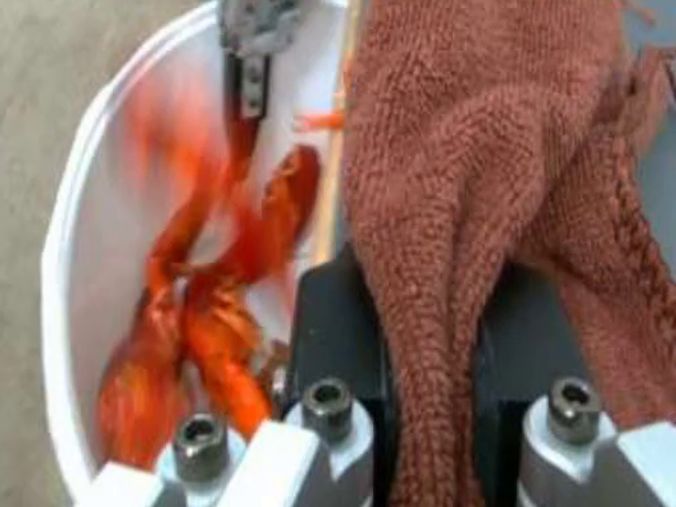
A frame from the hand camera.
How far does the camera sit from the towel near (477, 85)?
4.8 inches

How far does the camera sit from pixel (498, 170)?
4.5 inches

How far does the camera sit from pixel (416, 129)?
4.6 inches

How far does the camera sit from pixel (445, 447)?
4.0 inches

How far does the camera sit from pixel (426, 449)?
4.0 inches

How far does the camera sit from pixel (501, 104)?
4.6 inches

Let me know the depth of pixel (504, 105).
4.5 inches

